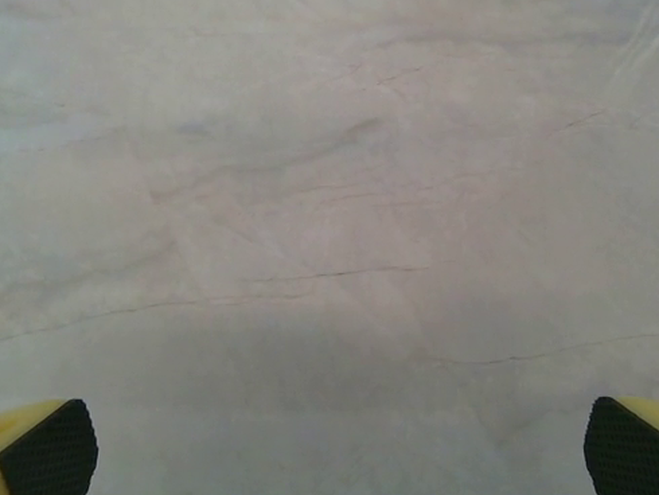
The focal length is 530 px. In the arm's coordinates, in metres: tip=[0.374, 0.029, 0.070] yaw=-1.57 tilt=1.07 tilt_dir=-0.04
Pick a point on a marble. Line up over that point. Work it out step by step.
Marble: pixel (331, 190)
Where the gripper would land: (323, 486)
Error right in the image ~ 0.002 m
Error up in the image ~ 0.101 m
Image right, in the arm's axes = (cos(yaw), sin(yaw)) = (cos(-1.57), sin(-1.57)) = (0.001, -1.000)
Image up, in the arm's axes = (-sin(yaw), cos(yaw)) = (1.000, 0.001)
Move = error right * image right + error up * image up = 0.002 * (0.001, -1.000) + 0.101 * (1.000, 0.001) = (0.101, -0.002) m
New position = tip + move = (0.374, 0.029) + (0.101, -0.002) = (0.475, 0.027) m
Length of the move = sqrt(0.101**2 + (-0.002)**2) = 0.101 m
Lined up before moving (within 0.02 m)? 0.101 >= 0.02, so no
